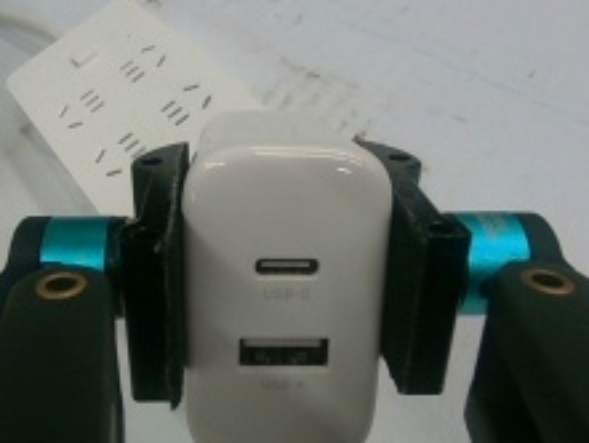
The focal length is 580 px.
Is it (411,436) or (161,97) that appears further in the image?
(161,97)

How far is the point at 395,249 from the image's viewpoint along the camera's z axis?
0.313 feet

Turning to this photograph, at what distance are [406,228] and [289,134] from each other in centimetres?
2.5

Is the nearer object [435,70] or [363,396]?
[363,396]

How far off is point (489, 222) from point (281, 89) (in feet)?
0.721

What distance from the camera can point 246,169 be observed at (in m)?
0.091

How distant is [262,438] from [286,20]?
0.889ft

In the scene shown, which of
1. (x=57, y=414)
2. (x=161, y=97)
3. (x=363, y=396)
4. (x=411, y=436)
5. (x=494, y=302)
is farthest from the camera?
(x=161, y=97)

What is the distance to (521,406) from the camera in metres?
0.073

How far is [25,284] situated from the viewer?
73 millimetres

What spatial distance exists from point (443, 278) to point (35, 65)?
0.287 meters

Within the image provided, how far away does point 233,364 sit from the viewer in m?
0.099

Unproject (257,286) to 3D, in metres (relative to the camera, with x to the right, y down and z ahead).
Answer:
(-0.006, 0.011, 0.096)

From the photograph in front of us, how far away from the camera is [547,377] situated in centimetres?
6.5

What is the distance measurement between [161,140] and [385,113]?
10.6 centimetres

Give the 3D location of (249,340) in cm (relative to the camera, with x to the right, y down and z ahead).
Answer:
(-0.8, 2.0, 9.8)

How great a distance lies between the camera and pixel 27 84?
297 millimetres

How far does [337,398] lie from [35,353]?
0.189 ft

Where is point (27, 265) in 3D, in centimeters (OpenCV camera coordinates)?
(-4.1, 0.7, 8.4)

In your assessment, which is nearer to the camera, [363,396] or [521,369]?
[521,369]

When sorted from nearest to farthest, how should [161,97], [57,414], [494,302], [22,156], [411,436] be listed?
1. [57,414]
2. [494,302]
3. [411,436]
4. [161,97]
5. [22,156]

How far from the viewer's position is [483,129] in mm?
265

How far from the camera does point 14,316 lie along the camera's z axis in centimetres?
6.6
